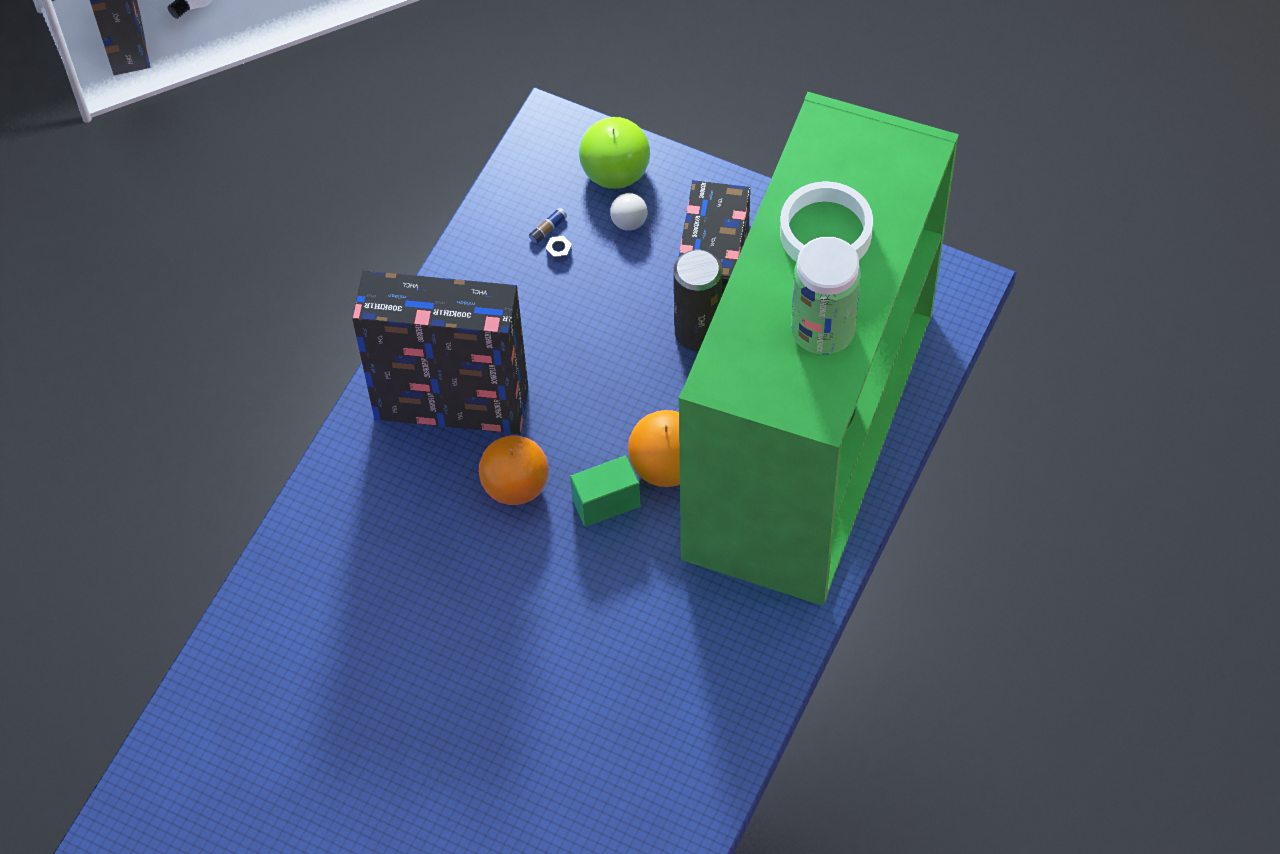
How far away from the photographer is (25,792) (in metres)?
3.467

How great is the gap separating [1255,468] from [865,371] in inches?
53.40

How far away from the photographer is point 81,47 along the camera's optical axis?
4079mm

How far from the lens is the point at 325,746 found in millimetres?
2681

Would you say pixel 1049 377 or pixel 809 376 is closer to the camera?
pixel 809 376

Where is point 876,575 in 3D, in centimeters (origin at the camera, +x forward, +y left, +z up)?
(360.3, -32.9, -20.7)

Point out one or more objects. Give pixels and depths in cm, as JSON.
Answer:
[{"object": "can", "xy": [695, 296], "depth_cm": 280.7}, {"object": "box", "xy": [442, 351], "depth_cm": 272.6}]

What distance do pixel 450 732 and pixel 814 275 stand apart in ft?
2.120

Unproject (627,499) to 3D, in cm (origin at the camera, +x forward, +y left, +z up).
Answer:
(278.6, 1.3, -7.8)

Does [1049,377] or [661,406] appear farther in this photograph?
[1049,377]

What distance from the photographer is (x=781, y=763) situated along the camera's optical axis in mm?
3466

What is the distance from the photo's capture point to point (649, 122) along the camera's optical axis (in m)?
3.997

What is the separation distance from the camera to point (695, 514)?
267.7 centimetres

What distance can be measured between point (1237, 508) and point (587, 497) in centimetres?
126.1

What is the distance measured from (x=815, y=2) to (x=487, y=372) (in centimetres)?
155.3

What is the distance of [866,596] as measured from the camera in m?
3.587

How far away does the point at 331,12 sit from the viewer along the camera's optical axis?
4104mm

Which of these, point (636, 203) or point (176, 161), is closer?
point (636, 203)
